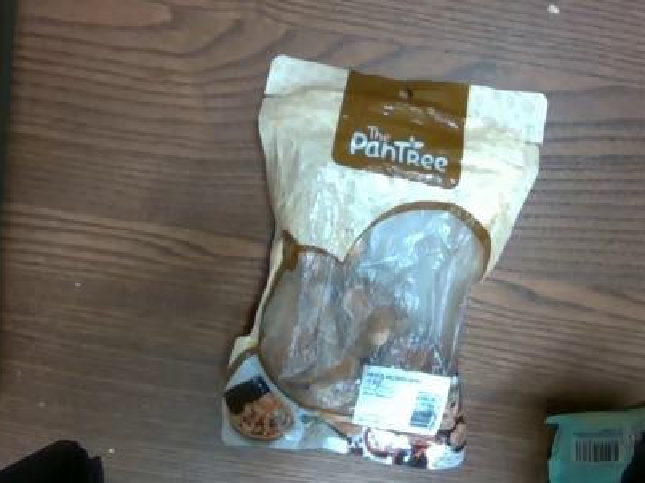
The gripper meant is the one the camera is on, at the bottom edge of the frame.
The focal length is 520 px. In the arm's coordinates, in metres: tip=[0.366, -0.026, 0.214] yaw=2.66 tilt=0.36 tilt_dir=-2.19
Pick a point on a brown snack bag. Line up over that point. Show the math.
Brown snack bag: at (400, 157)
Going straight down, the gripper lands at: (329, 315)
Offset right in the image ≈ 0.039 m
Offset up in the image ≈ 0.086 m
Image right, in the arm's axes = (cos(yaw), sin(yaw)) = (cos(2.66), sin(2.66)) = (-0.886, 0.463)
Image up, in the arm's axes = (-sin(yaw), cos(yaw)) = (-0.463, -0.886)
Move = offset right × image right + offset up × image up = 0.039 × (-0.886, 0.463) + 0.086 × (-0.463, -0.886) = (-0.074, -0.058) m
Target = tip + move = (0.366, -0.026) + (-0.074, -0.058) = (0.292, -0.084) m
Distance to move = √((-0.074)² + (-0.058)²) = 0.094 m
Already lined up (within 0.02 m)? 0.094 ≥ 0.02, so no
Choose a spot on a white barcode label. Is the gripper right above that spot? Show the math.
White barcode label: at (592, 448)
Going straight down, the gripper lands at: (329, 315)
Offset right in the image ≈ 0.158 m
Offset up in the image ≈ -0.083 m
Image right, in the arm's axes = (cos(yaw), sin(yaw)) = (cos(2.66), sin(2.66)) = (-0.886, 0.463)
Image up, in the arm's axes = (-sin(yaw), cos(yaw)) = (-0.463, -0.886)
Move = offset right × image right + offset up × image up = 0.158 × (-0.886, 0.463) + (-0.083) × (-0.463, -0.886) = (-0.102, 0.147) m
Target = tip + move = (0.366, -0.026) + (-0.102, 0.147) = (0.264, 0.121) m
Distance to move = √((-0.102)² + 0.147²) = 0.179 m
Lined up (within 0.02 m)? 0.179 ≥ 0.02, so no
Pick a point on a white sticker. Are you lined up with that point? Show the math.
White sticker: at (400, 400)
Going straight down, the gripper lands at: (329, 315)
Offset right in the image ≈ 0.041 m
Offset up in the image ≈ -0.048 m
Image right, in the arm's axes = (cos(yaw), sin(yaw)) = (cos(2.66), sin(2.66)) = (-0.886, 0.463)
Image up, in the arm's axes = (-sin(yaw), cos(yaw)) = (-0.463, -0.886)
Move = offset right × image right + offset up × image up = 0.041 × (-0.886, 0.463) + (-0.048) × (-0.463, -0.886) = (-0.014, 0.062) m
Target = tip + move = (0.366, -0.026) + (-0.014, 0.062) = (0.352, 0.036) m
Distance to move = √((-0.014)² + 0.062²) = 0.064 m
Lined up (within 0.02 m)? 0.064 ≥ 0.02, so no
